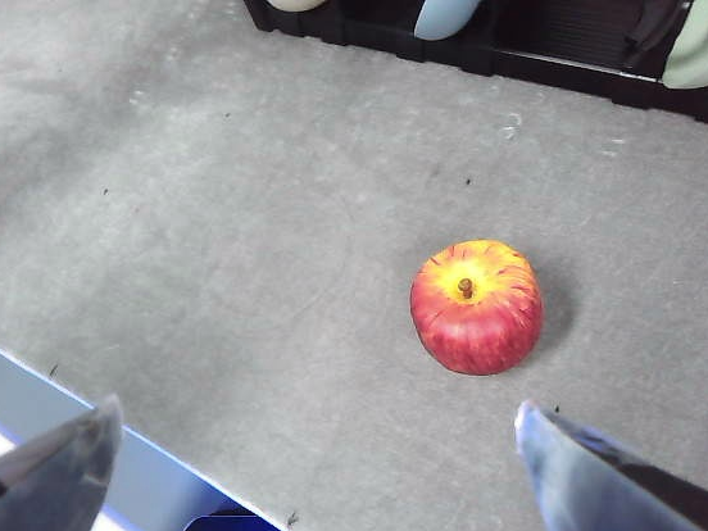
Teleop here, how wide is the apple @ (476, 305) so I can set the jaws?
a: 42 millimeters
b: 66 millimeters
b
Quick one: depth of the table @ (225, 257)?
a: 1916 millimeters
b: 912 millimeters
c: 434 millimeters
c
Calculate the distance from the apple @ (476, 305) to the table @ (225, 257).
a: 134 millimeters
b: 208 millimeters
b
